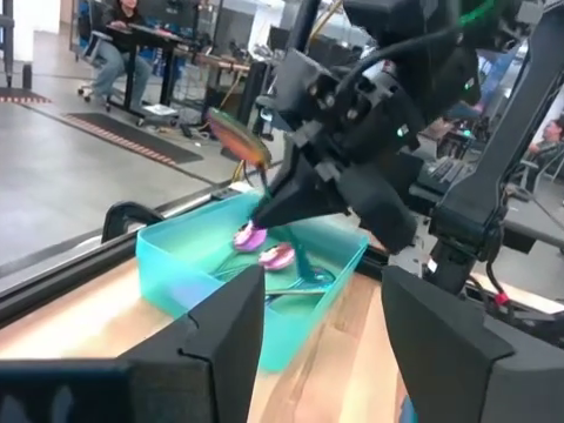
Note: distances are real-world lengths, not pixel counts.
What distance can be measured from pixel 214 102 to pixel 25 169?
237.4 cm

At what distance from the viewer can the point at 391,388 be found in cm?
35.5

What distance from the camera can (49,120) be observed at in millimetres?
3471

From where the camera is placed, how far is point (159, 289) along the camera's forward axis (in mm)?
367

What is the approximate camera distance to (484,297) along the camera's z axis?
21.01 inches

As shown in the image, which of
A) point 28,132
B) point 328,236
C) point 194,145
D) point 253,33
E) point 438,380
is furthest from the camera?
point 253,33

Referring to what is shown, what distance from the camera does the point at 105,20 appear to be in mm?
4021

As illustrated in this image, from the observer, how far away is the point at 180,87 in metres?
4.836

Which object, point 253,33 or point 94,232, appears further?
point 253,33

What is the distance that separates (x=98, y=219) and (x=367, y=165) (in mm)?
2199

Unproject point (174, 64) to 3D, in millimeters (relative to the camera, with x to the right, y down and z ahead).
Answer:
(-1251, -1722, 4468)

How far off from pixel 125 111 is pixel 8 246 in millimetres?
3031

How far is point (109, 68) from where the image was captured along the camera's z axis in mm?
4170

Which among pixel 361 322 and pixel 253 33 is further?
pixel 253 33

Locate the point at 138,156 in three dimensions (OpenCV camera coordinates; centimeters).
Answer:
(-121.6, -46.3, 324.6)

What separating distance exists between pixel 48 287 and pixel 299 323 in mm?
224

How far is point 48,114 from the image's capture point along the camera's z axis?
11.897 ft
